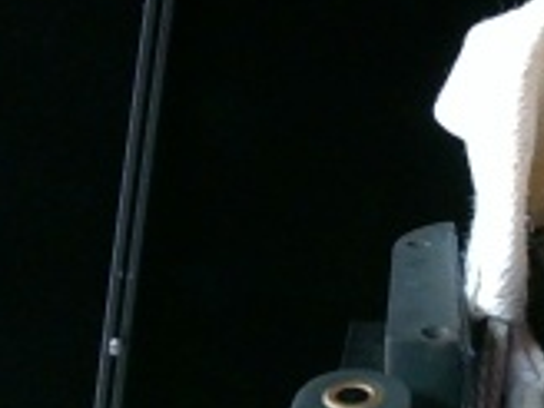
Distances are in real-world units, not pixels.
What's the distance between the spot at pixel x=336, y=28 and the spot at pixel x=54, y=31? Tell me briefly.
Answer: Approximately 39.6 cm.
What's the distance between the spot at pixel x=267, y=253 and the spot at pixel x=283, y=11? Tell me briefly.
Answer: Approximately 37.0 cm.
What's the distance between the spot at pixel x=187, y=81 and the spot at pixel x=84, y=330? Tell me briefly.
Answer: Approximately 39.2 cm.
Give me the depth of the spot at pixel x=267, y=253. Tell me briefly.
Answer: Its depth is about 114.6 cm.
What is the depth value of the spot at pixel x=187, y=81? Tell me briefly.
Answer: The spot at pixel x=187, y=81 sits about 111.2 cm away.
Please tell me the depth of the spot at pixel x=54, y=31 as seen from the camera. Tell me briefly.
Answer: Roughly 108.4 cm.
